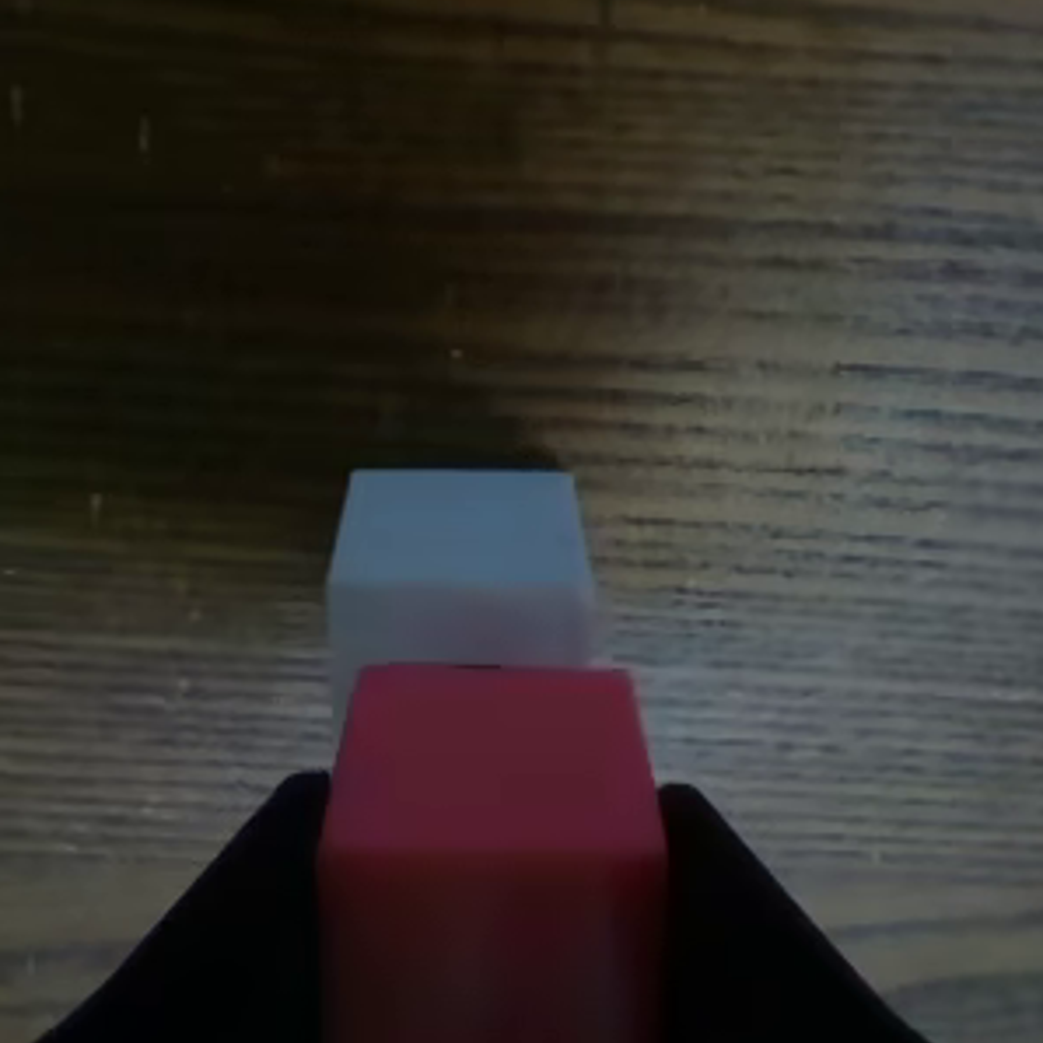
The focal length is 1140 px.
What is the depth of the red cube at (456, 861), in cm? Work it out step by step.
True size ≈ 2.5 cm
Edge pixels: (320, 861), (663, 861)
Size in pixels = 663 − 320 = 343 px
Depth = focal length × true size / size in pixels = 1140 × 2.5 / 343 = 8.3 cm
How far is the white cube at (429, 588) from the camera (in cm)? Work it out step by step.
True size ≈ 2.7 cm
Edge pixels: (325, 597), (591, 576)
Size in pixels = √((591 − 325)² + (597 − 576)²) = 267 px
Depth = focal length × true size / size in pixels = 1140 × 2.7 / 267 = 11.5 cm
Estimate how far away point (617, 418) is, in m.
0.13
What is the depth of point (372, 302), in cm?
12.5
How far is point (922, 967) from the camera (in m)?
0.16
